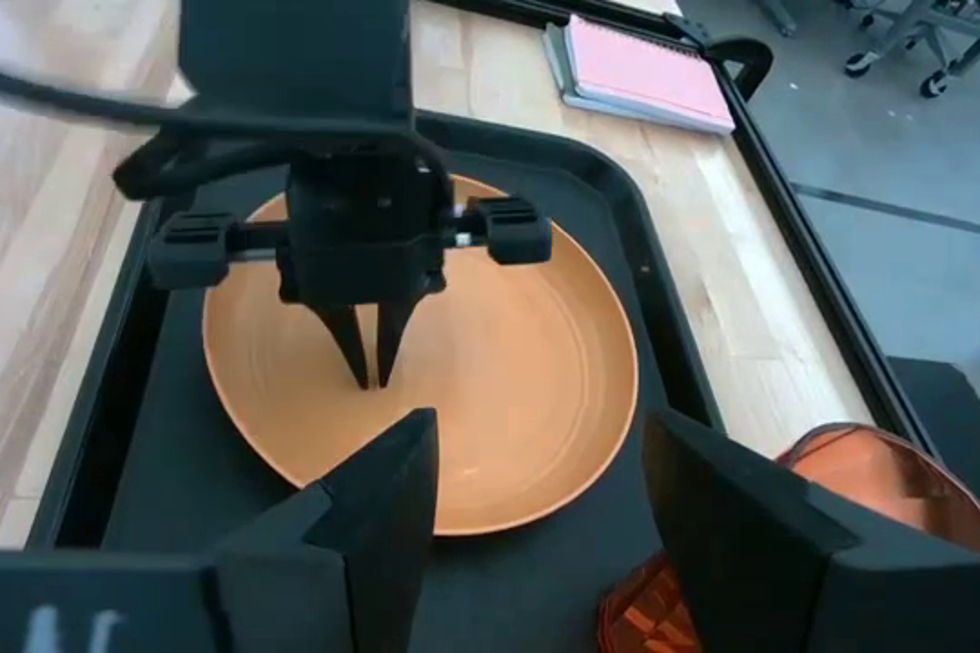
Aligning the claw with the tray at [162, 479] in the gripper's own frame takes 16.3 centimeters to the left and 10.7 centimeters down.
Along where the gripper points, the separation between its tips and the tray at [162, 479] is 13.6 centimeters.
